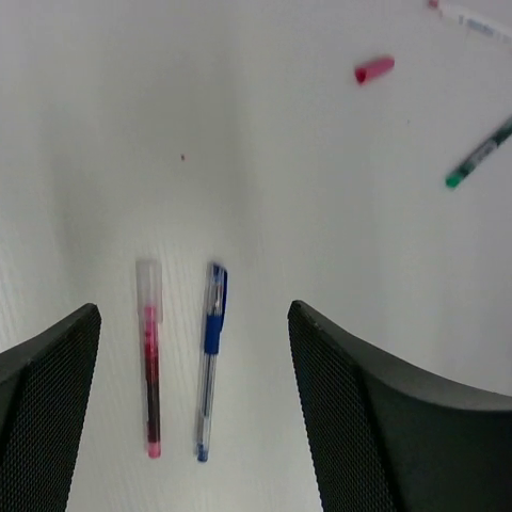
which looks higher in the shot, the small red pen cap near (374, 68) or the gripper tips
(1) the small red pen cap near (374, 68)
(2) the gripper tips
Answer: (1)
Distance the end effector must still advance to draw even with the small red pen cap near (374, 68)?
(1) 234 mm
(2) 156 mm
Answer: (1)
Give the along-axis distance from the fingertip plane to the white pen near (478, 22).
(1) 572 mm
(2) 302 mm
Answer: (2)
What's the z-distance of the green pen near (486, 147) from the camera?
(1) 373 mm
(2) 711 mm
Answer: (1)
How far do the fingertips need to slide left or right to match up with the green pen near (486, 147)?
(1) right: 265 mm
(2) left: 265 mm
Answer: (1)
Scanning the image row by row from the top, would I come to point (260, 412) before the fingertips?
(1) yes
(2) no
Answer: (2)
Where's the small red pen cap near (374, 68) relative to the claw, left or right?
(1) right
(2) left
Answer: (1)
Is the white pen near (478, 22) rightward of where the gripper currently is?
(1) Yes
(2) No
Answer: (1)
